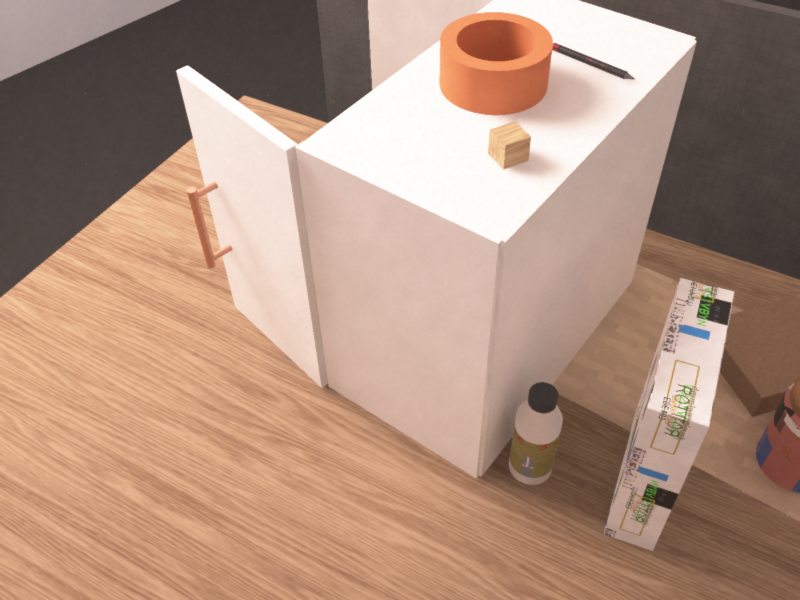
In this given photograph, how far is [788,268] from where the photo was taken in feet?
4.714

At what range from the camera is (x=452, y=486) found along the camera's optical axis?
0.925m

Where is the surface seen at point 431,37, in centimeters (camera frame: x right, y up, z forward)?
(4.0, 33.4, 104.7)

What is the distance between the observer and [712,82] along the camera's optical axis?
128.3 centimetres

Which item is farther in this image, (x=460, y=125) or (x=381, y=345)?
(x=381, y=345)

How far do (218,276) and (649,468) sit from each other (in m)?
0.651

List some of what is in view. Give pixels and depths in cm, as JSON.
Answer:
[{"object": "pen", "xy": [592, 61], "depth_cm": 82.9}, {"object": "box", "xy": [763, 354], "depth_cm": 99.3}]

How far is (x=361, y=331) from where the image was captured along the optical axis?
887 mm

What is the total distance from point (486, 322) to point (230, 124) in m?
0.322

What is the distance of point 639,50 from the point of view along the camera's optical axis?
2.802ft

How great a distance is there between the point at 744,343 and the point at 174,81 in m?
2.277

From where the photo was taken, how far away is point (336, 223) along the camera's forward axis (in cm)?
78.8

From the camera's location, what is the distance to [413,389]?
35.20 inches

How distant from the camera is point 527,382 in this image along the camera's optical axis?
3.001 ft

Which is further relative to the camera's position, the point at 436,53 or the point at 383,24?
the point at 383,24

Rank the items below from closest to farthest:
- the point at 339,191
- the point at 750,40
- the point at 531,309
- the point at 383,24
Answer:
1. the point at 339,191
2. the point at 531,309
3. the point at 383,24
4. the point at 750,40

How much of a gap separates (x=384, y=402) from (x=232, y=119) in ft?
1.189

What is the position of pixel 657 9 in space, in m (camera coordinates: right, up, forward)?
(0.391, 0.442, 1.251)
